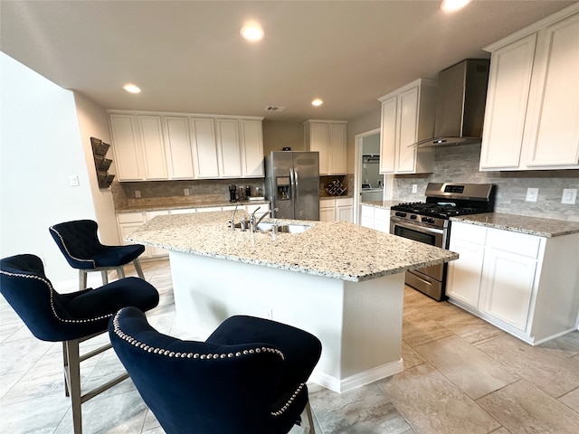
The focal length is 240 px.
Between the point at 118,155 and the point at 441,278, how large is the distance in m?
4.62

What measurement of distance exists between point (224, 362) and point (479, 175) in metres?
3.06

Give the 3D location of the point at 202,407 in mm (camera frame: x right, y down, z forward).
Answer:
(-197, 429, 549)

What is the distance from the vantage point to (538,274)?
66.9 inches

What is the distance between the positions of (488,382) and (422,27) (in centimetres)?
247

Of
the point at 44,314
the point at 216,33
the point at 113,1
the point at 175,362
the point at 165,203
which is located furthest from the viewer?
the point at 165,203

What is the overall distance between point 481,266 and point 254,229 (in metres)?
1.93

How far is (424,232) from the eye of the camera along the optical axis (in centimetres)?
250

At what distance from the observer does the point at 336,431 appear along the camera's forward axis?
1.23m

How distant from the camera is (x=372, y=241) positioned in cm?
150

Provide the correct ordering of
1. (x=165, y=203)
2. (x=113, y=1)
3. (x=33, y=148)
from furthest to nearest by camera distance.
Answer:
(x=165, y=203) > (x=33, y=148) > (x=113, y=1)

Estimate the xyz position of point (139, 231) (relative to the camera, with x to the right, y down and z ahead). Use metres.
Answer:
(-1.22, 0.12, 1.98)

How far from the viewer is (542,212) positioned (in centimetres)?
208

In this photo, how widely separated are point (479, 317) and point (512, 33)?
7.74ft

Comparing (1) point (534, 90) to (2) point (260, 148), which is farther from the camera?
(2) point (260, 148)

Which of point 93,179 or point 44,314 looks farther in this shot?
point 93,179

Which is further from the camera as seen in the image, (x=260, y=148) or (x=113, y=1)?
(x=260, y=148)

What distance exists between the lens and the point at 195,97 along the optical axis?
3.19 m

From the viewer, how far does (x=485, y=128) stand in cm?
224

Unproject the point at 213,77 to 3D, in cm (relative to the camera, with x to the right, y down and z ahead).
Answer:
(-80, -149, 259)

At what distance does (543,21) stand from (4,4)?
3.54 meters

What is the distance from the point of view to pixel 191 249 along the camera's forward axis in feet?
4.79

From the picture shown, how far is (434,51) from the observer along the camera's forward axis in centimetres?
219
